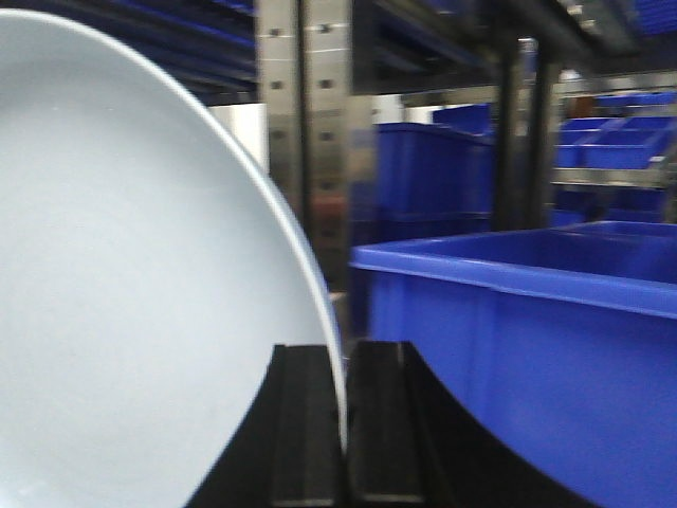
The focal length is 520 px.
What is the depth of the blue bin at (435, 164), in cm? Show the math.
Actual span ≈ 16.3 cm
Edge pixels: (435, 126), (435, 213)
Span in pixels = 213 - 126 = 87 px
Distance = focal length × actual span / span in pixels = 520 × 16.3 / 87 = 97.4 cm
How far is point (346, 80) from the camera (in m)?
0.52
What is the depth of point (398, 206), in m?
0.91
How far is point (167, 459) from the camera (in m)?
0.15
